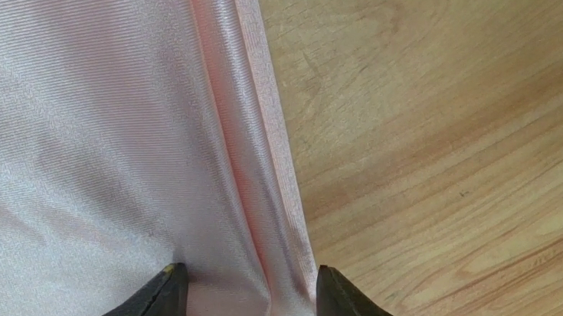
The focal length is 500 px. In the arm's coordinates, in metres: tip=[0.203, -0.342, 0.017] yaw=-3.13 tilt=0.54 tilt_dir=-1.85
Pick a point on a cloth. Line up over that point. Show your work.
Cloth: at (23, 136)
Going straight down, the gripper lands at: (247, 267)
Offset right in the image ≈ -0.061 m
Offset up in the image ≈ 0.043 m
Image right, in the arm's axes = (cos(yaw), sin(yaw)) = (cos(-3.13), sin(-3.13)) = (-1.000, -0.012)
Image up, in the arm's axes = (-sin(yaw), cos(yaw)) = (0.012, -1.000)
Move = offset right · image right + offset up · image up = -0.061 · (-1.000, -0.012) + 0.043 · (0.012, -1.000) = (0.062, -0.042) m
Goal = tip + move = (0.203, -0.342) + (0.062, -0.042) = (0.265, -0.384) m
Length of the move = √(0.062² + (-0.042)²) = 0.075 m
Lined up before the move (within 0.02 m)? 0.075 ≥ 0.02, so no
